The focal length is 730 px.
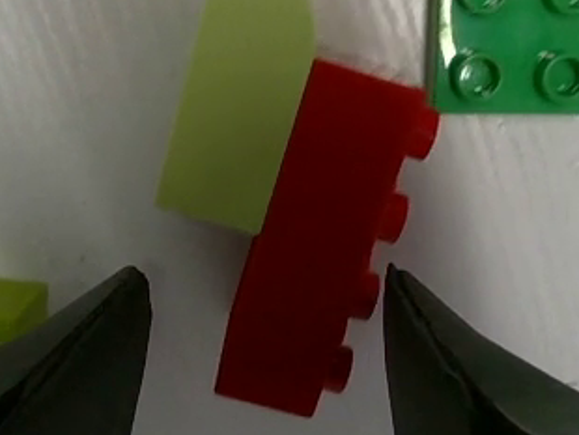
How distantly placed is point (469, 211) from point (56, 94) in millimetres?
90

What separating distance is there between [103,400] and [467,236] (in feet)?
0.274

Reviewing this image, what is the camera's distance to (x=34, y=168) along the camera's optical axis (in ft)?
0.509

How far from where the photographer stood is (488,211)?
15.6cm

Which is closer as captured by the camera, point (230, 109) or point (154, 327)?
point (230, 109)

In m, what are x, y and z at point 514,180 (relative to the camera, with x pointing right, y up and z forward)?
(0.047, 0.008, 0.153)

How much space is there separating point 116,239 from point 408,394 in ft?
0.245

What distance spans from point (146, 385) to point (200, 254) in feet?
0.115

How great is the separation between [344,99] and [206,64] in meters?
0.023

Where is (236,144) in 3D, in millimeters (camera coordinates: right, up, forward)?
(-9, 12, 120)

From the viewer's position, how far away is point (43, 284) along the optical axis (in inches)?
6.41

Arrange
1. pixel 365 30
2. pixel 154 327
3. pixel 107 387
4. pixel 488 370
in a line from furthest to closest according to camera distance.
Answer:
1. pixel 154 327
2. pixel 365 30
3. pixel 107 387
4. pixel 488 370

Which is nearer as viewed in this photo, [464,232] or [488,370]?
[488,370]

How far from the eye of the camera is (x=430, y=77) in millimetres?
142

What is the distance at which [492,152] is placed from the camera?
15.2 centimetres

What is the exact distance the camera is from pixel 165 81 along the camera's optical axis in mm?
149

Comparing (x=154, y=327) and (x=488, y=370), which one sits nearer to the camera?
(x=488, y=370)

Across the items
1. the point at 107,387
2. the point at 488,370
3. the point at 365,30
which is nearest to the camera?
the point at 488,370

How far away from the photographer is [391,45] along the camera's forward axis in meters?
0.145

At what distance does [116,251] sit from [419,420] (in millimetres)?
81

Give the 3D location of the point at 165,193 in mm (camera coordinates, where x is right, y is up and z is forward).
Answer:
(-21, 4, 123)

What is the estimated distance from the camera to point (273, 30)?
115 millimetres

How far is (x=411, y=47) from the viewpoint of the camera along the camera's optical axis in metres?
0.145
